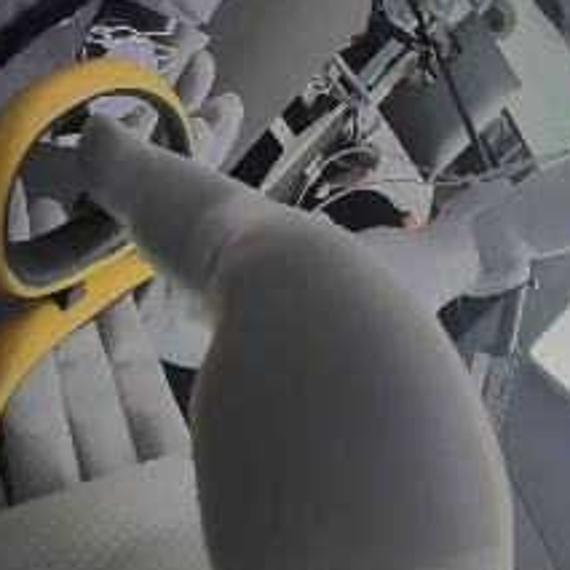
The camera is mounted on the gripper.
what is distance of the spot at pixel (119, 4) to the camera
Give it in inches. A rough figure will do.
Approximately 9 in.
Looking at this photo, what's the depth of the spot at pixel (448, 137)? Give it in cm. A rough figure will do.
Around 137 cm.
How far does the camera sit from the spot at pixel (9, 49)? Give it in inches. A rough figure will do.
7 in.
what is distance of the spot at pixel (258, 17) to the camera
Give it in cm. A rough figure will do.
Around 40 cm.
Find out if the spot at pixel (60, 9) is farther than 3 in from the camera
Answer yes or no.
Yes
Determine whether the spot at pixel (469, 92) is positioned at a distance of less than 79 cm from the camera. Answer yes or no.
No
